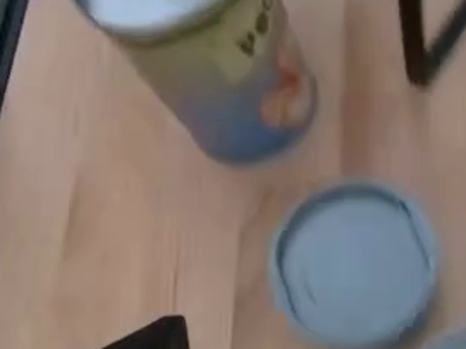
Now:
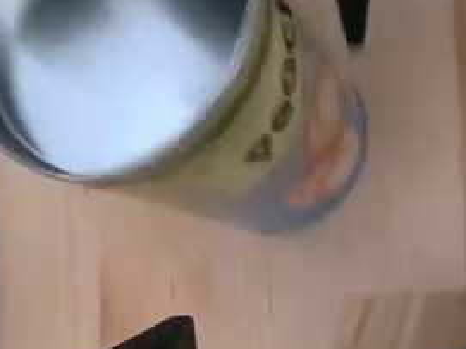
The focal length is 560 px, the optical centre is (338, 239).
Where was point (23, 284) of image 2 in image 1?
[14, 186]
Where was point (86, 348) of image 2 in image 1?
[55, 229]
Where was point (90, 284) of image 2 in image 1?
[67, 185]
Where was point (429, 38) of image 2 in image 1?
[328, 33]
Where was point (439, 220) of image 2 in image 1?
[323, 140]
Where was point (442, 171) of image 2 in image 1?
[328, 110]
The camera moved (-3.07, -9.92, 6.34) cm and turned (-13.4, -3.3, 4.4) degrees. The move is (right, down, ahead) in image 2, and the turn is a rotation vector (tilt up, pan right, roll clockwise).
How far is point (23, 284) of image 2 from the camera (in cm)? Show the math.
Match in image 1: (14, 186)
Lens distortion: small
With the camera's turn undone = (14, 186) rotated by (13.4, 3.3, -4.4) degrees = (34, 77)
Parallax in y = 77 − 284 = -207 px
Pixels from centre = 77 − 239 = -162 px
Depth = (focal length × move down − pixels from centre × move ahead) ÷ parallax = (560 × (-9.92) − (-162) × 6.34) ÷ (-207) = (-5555.2 − (-1027.08)) ÷ (-207) = -4528.12 ÷ (-207) = 21.9 cm
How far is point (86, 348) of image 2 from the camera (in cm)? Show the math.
Match in image 1: (55, 229)
Lens distortion: small
With the camera's turn undone = (55, 229) rotated by (13.4, 3.3, -4.4) degrees = (82, 118)
Parallax in y = 118 − 348 = -230 px
Pixels from centre = 118 − 239 = -121 px
Depth = (focal length × move down − pixels from centre × move ahead) ÷ parallax = (560 × (-9.92) − (-121) × 6.34) ÷ (-230) = (-5555.2 − (-767.14)) ÷ (-230) = -4788.06 ÷ (-230) = 20.8 cm
